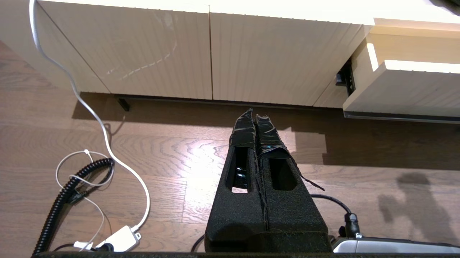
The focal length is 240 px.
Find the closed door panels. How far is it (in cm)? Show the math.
Position in the image: (258, 57)
Opposite edges: (212, 56), (341, 65)
Apparent size = √((341 - 212)² + (65 - 56)²) = 129 px
Physical size ≈ 29.1 cm
Distance = focal length · physical size / apparent size = 240 · 29.1 / 129 = 54.1 cm
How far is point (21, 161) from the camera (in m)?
0.757
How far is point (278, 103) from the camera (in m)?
0.711
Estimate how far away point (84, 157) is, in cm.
75.5
